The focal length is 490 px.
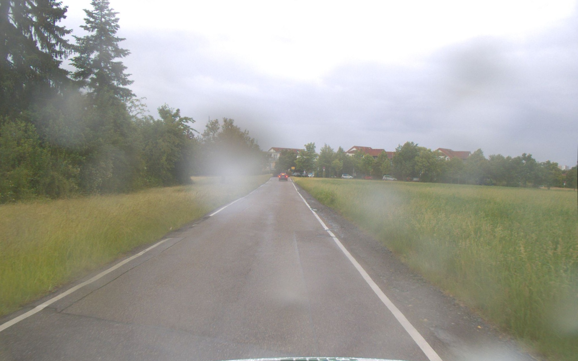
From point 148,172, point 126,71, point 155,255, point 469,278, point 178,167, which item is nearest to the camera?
point 469,278

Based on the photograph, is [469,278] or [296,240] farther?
[296,240]

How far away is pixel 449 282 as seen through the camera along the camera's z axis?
728cm

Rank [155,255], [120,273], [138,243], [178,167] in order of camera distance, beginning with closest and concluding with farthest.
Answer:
1. [120,273]
2. [155,255]
3. [138,243]
4. [178,167]

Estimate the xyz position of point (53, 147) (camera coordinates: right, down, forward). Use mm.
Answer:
(-13302, -1599, 26913)

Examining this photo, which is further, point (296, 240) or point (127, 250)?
point (296, 240)

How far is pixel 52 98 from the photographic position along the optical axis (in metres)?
28.8

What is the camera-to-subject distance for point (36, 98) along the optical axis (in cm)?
3104

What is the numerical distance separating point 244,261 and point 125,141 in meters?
27.8

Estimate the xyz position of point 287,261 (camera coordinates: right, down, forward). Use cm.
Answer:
(-12, 147, 888)

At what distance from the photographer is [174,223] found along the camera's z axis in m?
15.3

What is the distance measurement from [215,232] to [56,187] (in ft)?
55.2

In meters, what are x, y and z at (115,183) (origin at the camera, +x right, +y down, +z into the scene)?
(-12.75, 0.37, 34.71)

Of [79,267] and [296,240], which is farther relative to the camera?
[296,240]

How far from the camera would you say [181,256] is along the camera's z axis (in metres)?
9.28

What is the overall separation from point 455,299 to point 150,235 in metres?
8.45

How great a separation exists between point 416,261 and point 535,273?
9.61 feet

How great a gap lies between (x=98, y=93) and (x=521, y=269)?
34.6 meters

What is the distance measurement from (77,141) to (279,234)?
21091 millimetres

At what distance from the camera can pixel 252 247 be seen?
10614mm

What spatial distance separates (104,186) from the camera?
32.6 metres

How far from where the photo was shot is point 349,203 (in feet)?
66.8

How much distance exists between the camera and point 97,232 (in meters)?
10.3
